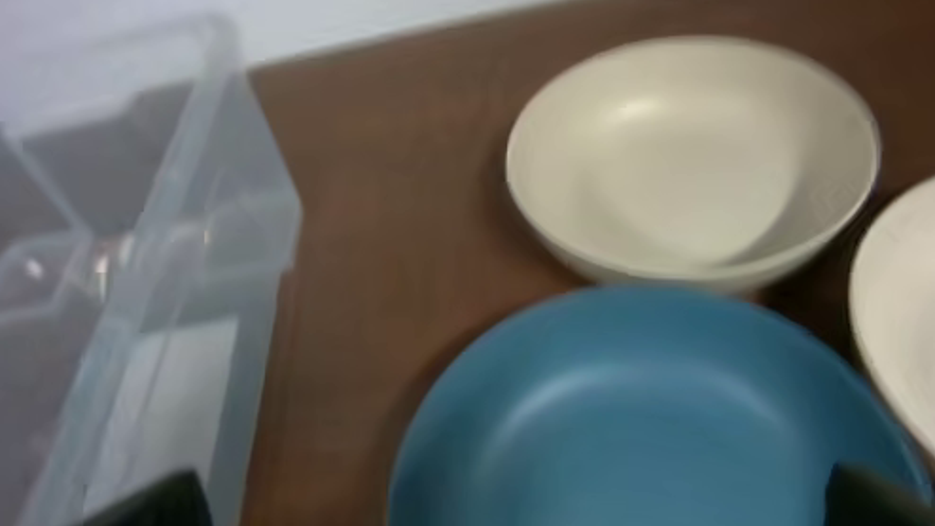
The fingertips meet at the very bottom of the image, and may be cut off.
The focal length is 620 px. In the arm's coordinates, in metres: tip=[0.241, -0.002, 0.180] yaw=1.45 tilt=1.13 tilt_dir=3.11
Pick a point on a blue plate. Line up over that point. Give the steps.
Blue plate: pixel (648, 451)
Where the gripper would land: below the image
Error right in the image ≈ 0.037 m
Error up in the image ≈ 0.089 m
Image right, in the arm's axes = (cos(yaw), sin(yaw)) = (cos(1.45), sin(1.45)) = (0.121, 0.993)
Image up, in the arm's axes = (-sin(yaw), cos(yaw)) = (-0.993, 0.121)
Move = error right × image right + error up × image up = 0.037 × (0.121, 0.993) + 0.089 × (-0.993, 0.121) = (-0.084, 0.048) m
Target = tip + move = (0.241, -0.002) + (-0.084, 0.048) = (0.157, 0.046) m
Distance to move = √((-0.084)² + 0.048²) = 0.097 m
Lined up already (within 0.02 m)? 0.097 ≥ 0.02, so no
